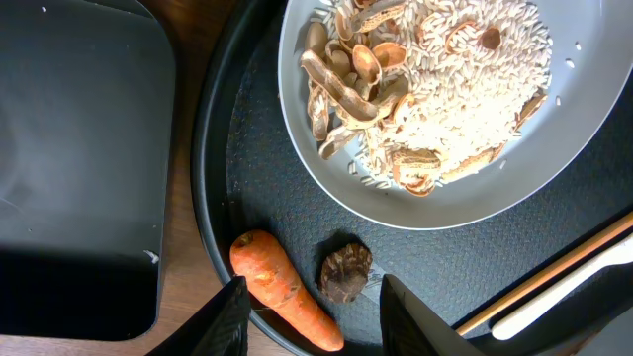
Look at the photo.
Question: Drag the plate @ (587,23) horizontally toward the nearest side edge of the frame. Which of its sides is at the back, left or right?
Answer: left

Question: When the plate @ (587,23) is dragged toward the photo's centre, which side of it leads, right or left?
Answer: left

